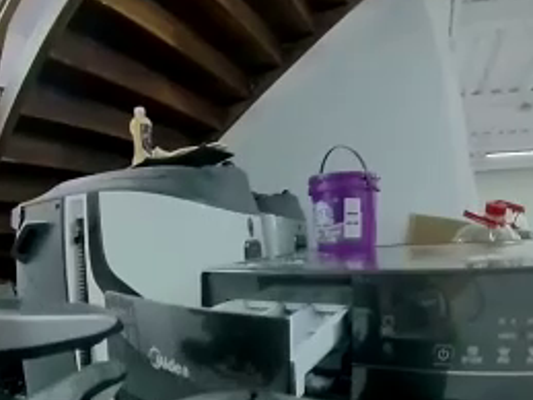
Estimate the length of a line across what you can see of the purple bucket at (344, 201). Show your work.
True size ≈ 13.9 cm
Edge pixels: (311, 202), (375, 202)
Size in pixels = 375 - 311 = 64 px
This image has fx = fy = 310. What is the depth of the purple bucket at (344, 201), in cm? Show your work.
Depth = focal length × true size / size in pixels = 310 × 13.9 / 64 = 67.3 cm
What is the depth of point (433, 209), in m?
1.553
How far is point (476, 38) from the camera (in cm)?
197.1
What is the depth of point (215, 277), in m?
0.394
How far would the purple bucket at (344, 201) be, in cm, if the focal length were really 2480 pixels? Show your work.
Depth = focal length × true size / size in pixels = 2480 × 13.9 / 64 = 538.6 cm
